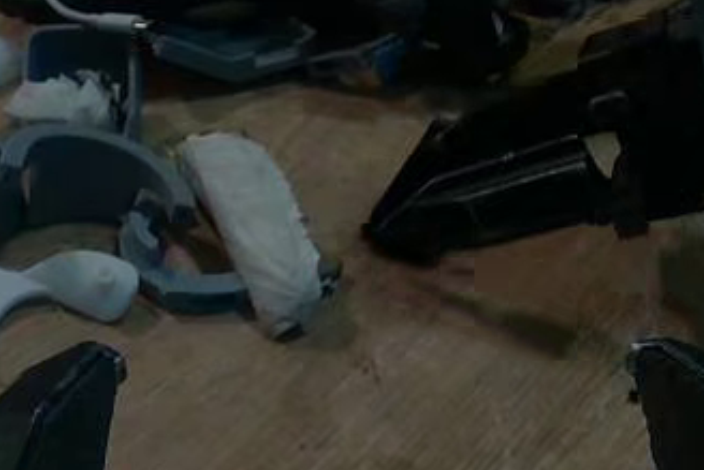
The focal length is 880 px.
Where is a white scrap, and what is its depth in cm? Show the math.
Pixel: (232, 172)
Edge pixels: (225, 243), (296, 207)
Apparent size = √((296 - 225)² + (243 - 207)²) = 80 px
True size ≈ 2.7 cm
Depth = focal length · true size / apparent size = 880 · 2.7 / 80 = 29.7 cm
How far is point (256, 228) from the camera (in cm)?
29.2
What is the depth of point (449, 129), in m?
0.319
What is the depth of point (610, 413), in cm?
25.4
